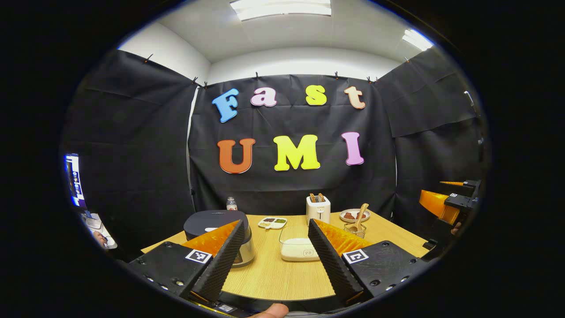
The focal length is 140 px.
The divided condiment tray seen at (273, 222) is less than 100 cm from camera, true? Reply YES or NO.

YES

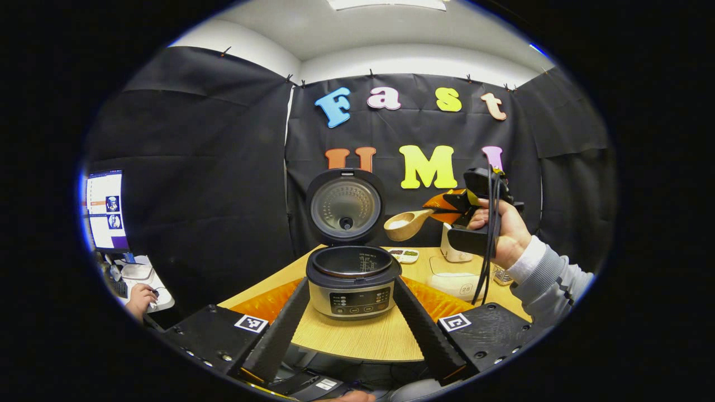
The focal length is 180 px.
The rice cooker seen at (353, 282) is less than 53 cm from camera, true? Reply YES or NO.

YES

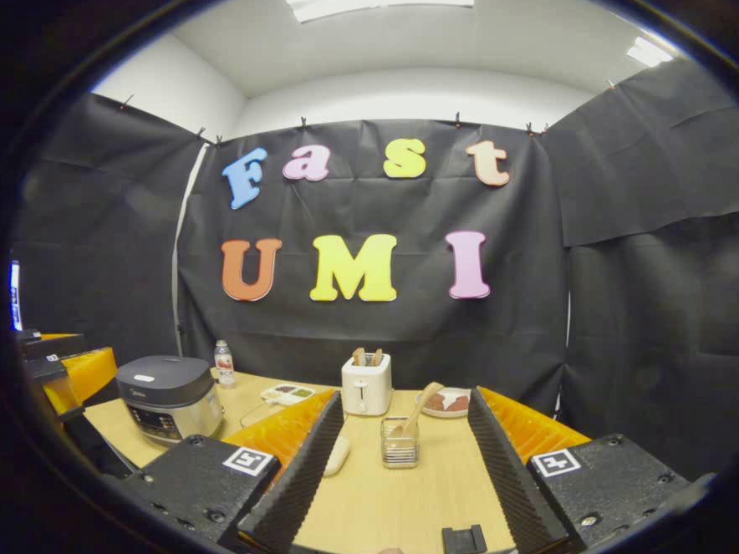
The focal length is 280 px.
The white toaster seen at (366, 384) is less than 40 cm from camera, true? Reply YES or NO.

NO

